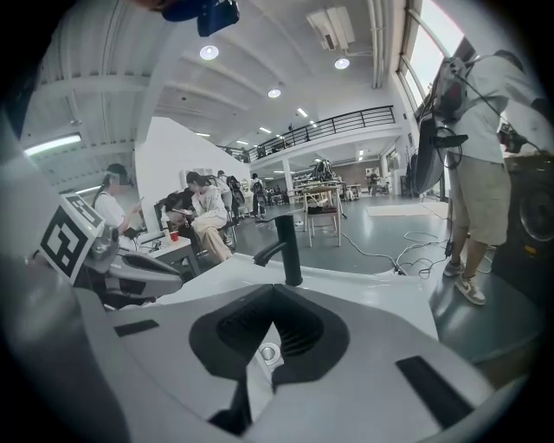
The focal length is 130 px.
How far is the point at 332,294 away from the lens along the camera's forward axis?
24.9 centimetres

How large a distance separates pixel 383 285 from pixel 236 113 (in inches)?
337.09

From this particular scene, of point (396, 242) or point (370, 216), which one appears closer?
point (396, 242)

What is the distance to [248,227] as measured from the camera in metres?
3.223

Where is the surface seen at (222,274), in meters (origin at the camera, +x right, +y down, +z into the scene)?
(-0.179, 0.178, 0.401)

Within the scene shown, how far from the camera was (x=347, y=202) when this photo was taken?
413.8 centimetres

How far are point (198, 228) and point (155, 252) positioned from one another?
486 millimetres

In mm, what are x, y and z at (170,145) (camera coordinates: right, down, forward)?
(-2943, -2095, 2772)

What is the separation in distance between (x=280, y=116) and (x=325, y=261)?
7.234 m

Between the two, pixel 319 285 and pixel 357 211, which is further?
pixel 357 211

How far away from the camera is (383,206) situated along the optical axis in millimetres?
2709

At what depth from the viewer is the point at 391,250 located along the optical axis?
1056mm

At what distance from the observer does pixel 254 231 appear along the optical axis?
278.0cm

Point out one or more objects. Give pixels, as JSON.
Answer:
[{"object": "drain", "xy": [268, 353]}]

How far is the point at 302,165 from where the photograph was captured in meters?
6.085

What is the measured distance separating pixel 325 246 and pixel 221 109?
762.1 cm

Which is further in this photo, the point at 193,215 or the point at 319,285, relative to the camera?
the point at 193,215

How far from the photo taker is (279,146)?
19.918 feet
